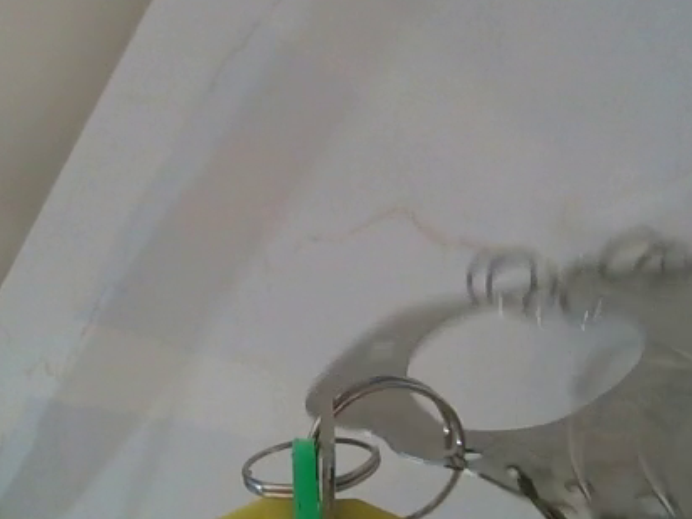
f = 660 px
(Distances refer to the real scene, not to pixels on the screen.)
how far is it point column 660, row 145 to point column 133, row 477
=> 33.4 centimetres.
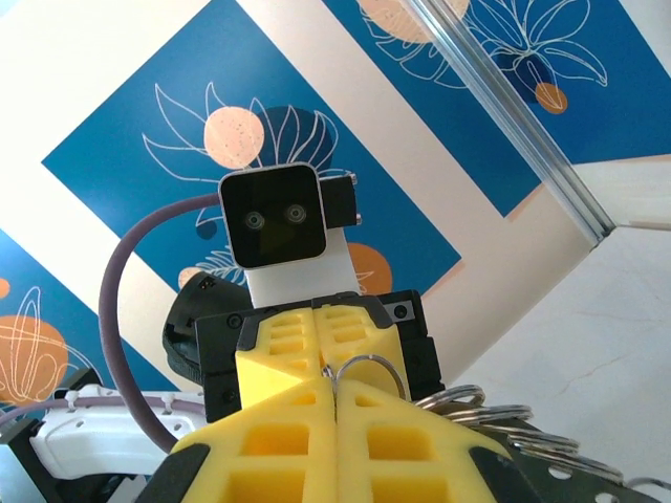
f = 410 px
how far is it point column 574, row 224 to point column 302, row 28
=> 61.2 centimetres.
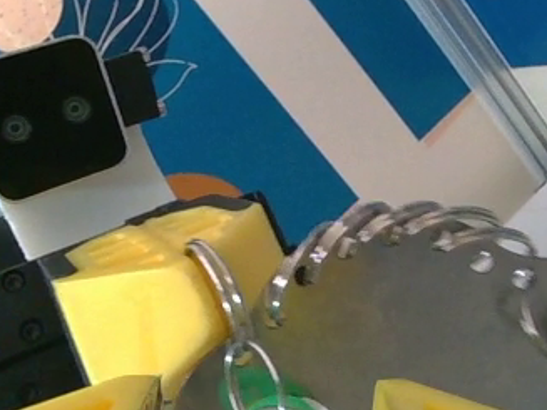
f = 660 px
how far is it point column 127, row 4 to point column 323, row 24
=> 23.2 centimetres.
